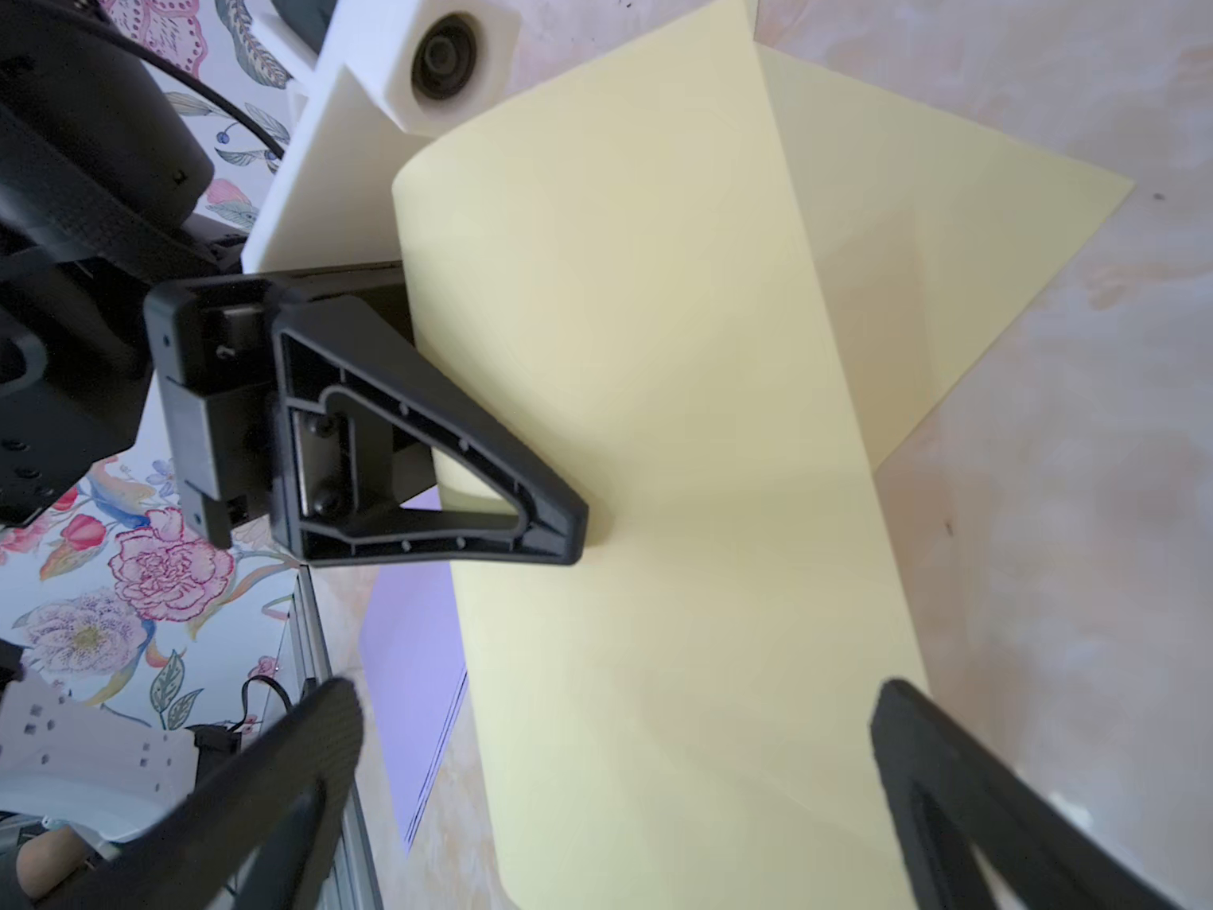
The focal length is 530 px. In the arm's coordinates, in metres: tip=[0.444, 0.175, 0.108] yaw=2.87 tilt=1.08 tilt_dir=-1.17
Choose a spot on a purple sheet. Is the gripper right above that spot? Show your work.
Purple sheet: at (429, 676)
Going straight down, the gripper lands at: (621, 720)
Offset right in the picture: about -0.330 m
Offset up in the picture: about -0.036 m (measured in the arm's xy plane; from this camera angle, the point appears above the landing spot)
Picture right, in the arm's axes = (cos(yaw), sin(yaw)) = (cos(2.87), sin(2.87)) = (-0.963, 0.268)
Picture up, in the arm's axes = (-sin(yaw), cos(yaw)) = (-0.268, -0.963)
Move = offset right * picture right + offset up * picture up = -0.330 * (-0.963, 0.268) + (-0.036) * (-0.268, -0.963) = (0.327, -0.054) m
New position = tip + move = (0.444, 0.175) + (0.327, -0.054) = (0.771, 0.121) m
Distance to move = sqrt(0.327^2 + (-0.054)^2) = 0.331 m
Lined up (within 0.02 m)? 0.331 >= 0.02, so no
